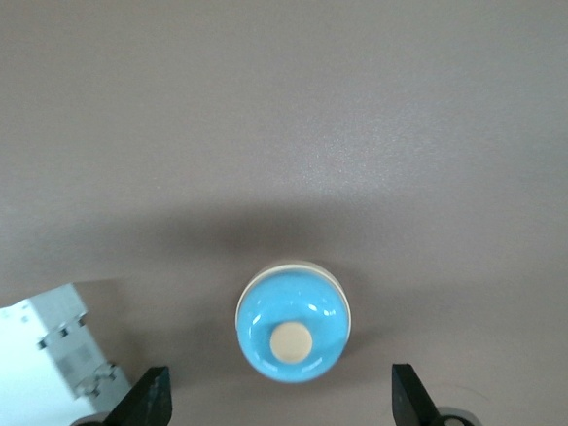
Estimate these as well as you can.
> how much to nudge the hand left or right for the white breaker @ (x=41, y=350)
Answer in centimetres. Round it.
left 12 centimetres
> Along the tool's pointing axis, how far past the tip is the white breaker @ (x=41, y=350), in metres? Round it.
about 0.02 metres
